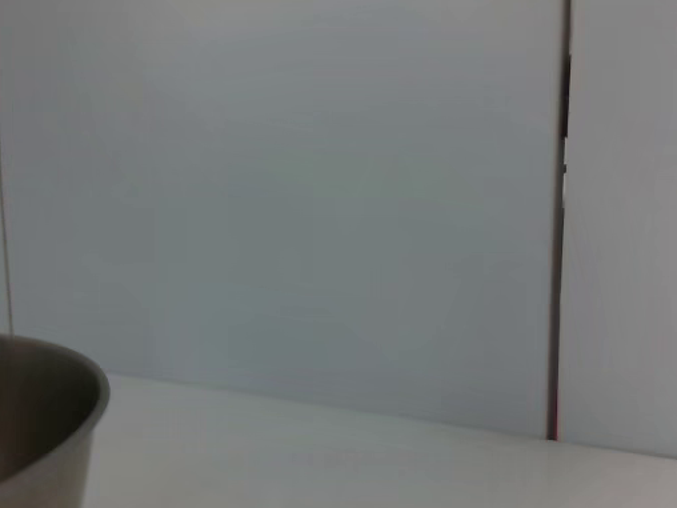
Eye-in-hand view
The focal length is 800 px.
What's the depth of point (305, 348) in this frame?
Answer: Somewhere near 510 mm.
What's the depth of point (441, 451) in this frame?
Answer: Somewhere near 445 mm.
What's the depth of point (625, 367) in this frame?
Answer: Somewhere near 429 mm.
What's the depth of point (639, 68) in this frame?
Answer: Somewhere near 404 mm.
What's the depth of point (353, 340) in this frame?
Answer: Somewhere near 494 mm.
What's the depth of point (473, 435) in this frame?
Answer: Somewhere near 465 mm.
